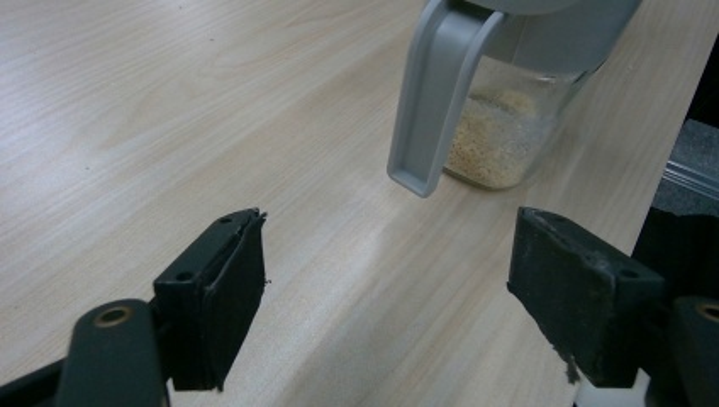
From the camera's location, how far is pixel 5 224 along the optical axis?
0.165m

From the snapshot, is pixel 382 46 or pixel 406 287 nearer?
pixel 406 287

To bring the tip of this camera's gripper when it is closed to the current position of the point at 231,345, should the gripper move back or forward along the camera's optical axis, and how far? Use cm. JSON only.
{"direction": "back", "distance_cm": 3.8}

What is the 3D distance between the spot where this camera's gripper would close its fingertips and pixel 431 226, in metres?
0.066

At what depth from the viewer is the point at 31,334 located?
13.7 cm

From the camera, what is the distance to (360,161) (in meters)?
0.199

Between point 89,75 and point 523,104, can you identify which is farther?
point 89,75

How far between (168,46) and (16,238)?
16.2 cm

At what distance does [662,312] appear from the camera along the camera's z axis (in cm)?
6.7

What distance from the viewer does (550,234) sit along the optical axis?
0.084m

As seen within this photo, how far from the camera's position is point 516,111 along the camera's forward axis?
0.495ft

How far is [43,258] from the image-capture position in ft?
0.514

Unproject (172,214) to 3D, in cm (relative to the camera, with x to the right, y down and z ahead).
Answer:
(-8.9, 0.5, 17.3)

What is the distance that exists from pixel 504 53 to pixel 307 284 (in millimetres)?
116

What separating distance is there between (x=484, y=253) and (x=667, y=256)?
0.734ft

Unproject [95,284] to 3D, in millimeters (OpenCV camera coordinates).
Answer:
(-109, 33, 151)

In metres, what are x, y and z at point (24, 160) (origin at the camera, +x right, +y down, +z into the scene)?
(-0.174, -0.023, 0.190)

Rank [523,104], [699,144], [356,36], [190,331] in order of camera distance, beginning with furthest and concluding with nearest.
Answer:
[699,144], [356,36], [523,104], [190,331]

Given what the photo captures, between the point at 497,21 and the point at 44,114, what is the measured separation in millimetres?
246

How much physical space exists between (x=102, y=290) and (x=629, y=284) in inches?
6.94

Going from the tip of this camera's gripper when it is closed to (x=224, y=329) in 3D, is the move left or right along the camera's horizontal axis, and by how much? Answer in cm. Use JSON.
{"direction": "left", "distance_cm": 3.6}

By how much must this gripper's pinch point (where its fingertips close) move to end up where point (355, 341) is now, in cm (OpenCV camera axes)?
(-1.1, 4.5, 2.7)

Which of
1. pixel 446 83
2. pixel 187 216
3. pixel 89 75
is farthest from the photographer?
pixel 89 75

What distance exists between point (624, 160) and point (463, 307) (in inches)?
5.51

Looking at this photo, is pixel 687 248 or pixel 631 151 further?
pixel 687 248

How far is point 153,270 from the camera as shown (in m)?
0.156

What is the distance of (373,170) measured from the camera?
195 millimetres
